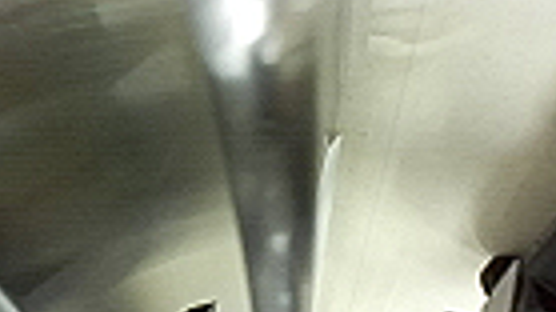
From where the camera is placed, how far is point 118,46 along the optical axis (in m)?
0.192

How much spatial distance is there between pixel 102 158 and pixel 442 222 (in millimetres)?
860

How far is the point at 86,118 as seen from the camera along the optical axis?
0.601 feet

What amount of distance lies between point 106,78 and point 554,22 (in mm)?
750

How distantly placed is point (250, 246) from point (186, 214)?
0.209 ft

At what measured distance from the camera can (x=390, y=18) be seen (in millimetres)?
704

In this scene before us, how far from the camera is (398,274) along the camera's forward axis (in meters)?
1.159

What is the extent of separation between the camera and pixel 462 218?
90.7cm

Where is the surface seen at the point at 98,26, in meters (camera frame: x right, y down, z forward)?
(-0.093, -0.067, 0.183)

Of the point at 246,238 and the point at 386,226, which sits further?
the point at 386,226

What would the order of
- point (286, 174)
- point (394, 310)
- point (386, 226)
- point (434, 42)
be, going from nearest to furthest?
point (286, 174) → point (434, 42) → point (386, 226) → point (394, 310)

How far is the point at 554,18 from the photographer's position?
0.629 metres

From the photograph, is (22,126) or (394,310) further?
(394,310)

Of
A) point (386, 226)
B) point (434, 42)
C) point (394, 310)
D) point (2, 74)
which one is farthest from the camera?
point (394, 310)

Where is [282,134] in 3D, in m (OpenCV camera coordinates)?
(0.003, -0.015, 0.238)

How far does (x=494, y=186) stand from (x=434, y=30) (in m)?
0.389

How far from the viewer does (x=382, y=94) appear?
74.3 cm

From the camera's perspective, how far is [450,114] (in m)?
0.708

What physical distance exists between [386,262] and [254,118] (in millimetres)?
1015

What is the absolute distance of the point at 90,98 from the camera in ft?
0.593

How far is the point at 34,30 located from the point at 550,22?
2.544 feet

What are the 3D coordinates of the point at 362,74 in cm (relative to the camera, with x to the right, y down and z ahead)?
(16.4, -16.1, 71.0)

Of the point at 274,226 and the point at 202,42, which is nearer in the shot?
the point at 202,42
